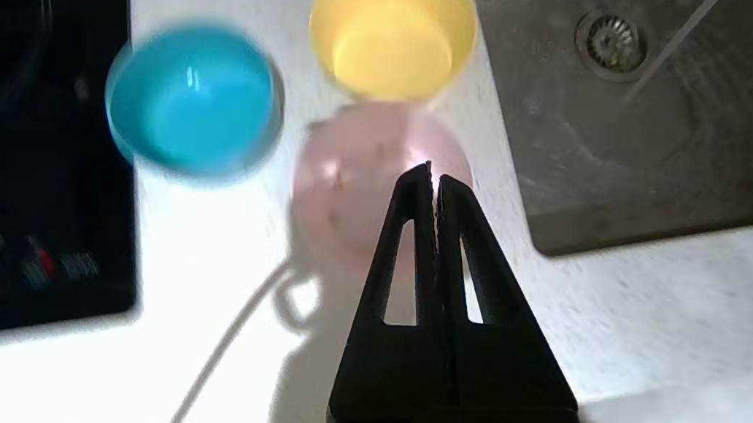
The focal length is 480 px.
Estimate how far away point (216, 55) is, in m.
0.358
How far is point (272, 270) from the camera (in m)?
0.351
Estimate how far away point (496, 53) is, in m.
0.645
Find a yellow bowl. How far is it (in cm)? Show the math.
Pixel: (393, 14)
Endpoints: (309, 26), (476, 26)
Span in pixels = 476 − 309 = 167 px
True span ≈ 12.2 cm
Depth = focal length × true span / span in pixels = 480 × 12.2 / 167 = 35.1 cm
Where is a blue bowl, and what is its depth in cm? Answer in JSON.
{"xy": [189, 83], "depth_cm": 37.1}
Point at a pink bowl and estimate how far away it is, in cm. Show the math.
Pixel: (380, 138)
Endpoints: (301, 236), (435, 120)
Span in pixels = √((435 − 301)² + (236 − 120)²) = 177 px
True span ≈ 12.0 cm
Depth = focal length × true span / span in pixels = 480 × 12.0 / 177 = 32.5 cm
